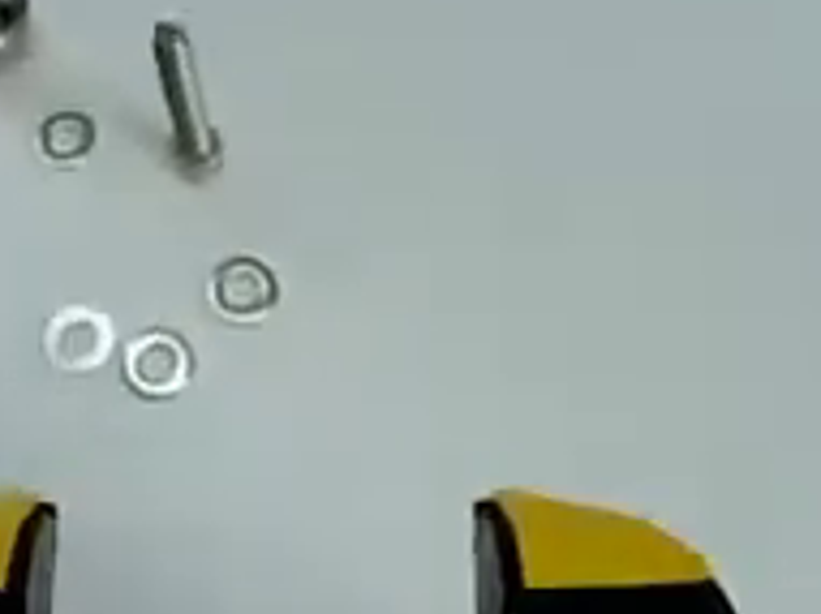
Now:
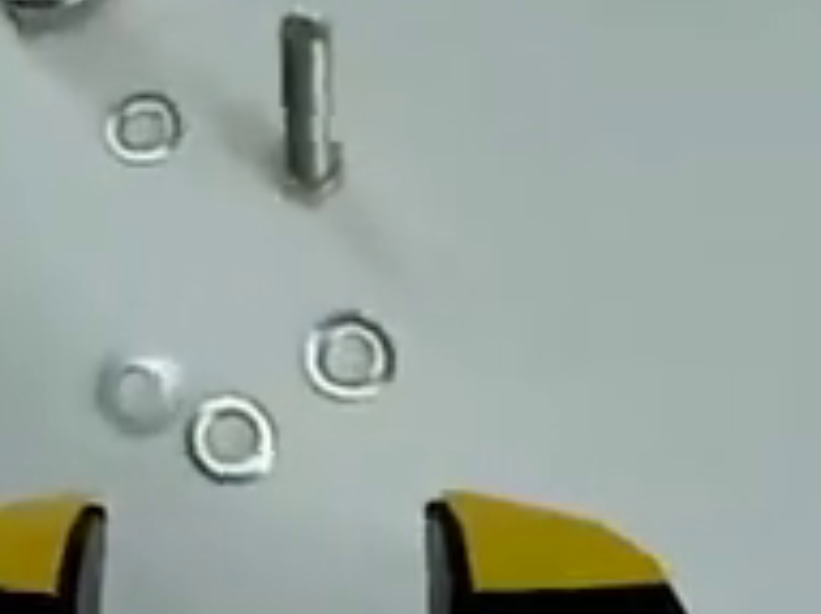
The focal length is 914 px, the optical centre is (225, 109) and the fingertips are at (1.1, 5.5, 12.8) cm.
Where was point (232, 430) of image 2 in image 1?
[157, 359]
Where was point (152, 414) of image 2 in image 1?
[91, 357]
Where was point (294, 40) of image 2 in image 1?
[164, 44]
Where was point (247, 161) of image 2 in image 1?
[149, 152]
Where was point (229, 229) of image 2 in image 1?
[138, 207]
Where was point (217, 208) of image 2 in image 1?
[127, 192]
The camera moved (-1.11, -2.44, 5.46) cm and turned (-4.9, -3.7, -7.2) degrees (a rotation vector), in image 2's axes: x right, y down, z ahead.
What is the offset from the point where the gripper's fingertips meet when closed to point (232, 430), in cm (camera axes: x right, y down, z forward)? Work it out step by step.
Match in image 1: (157, 359)
Lens distortion: small
Without the rotation = (157, 359) rotated by (4.9, 3.7, 7.2) degrees = (192, 270)
Shift in y = 270 - 430 = -160 px
Pixels from centre = 270 - 109 = 161 px
Depth = (focal length * move down - pixels from centre * move ahead) / shift = (914 * (-2.44) - 161 * 5.46) / (-160) = (-2230.16 - 879.06) / (-160) = -3109.22 / (-160) = 19.4 cm
Right of the camera: about 0.2 cm
Down from the camera: about 7.1 cm
Offset = (right, down, depth) - fingertips = (0.2, 7.1, 19.4) - (1.1, 5.5, 12.8) = (-0.9, 1.6, 6.6) cm
Is that point where the fingertips would close? no
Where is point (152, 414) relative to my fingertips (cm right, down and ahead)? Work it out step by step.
Match in image 1: (91, 357)
Lens distortion: small
Without the rotation = (91, 357) rotated by (4.9, 3.7, 7.2) degrees = (128, 259)
Shift in y = 259 - 414 = -155 px
Pixels from centre = 259 - 109 = 150 px
Depth = (focal length * move down - pixels from centre * move ahead) / shift = (914 * (-2.44) - 150 * 5.46) / (-155) = (-2230.16 - 819) / (-155) = -3049.16 / (-155) = 19.7 cm
Right of the camera: about -1.7 cm
Down from the camera: about 6.9 cm
Offset = (right, down, depth) - fingertips = (-1.7, 6.9, 19.7) - (1.1, 5.5, 12.8) = (-2.8, 1.4, 6.9) cm
Is that point where the fingertips would close? no
